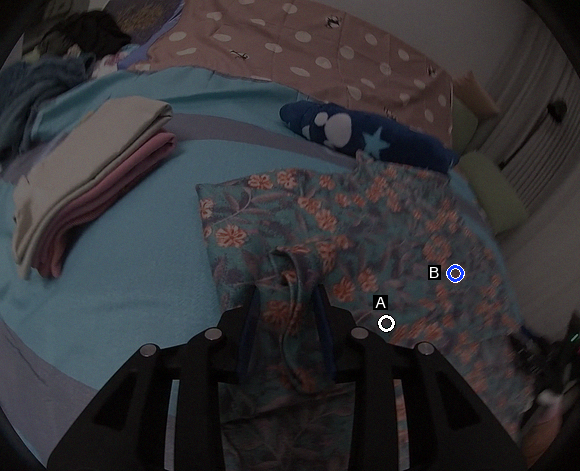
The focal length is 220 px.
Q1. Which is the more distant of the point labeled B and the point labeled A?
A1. The point labeled B.

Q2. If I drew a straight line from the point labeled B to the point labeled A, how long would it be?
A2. 5.9 inches.

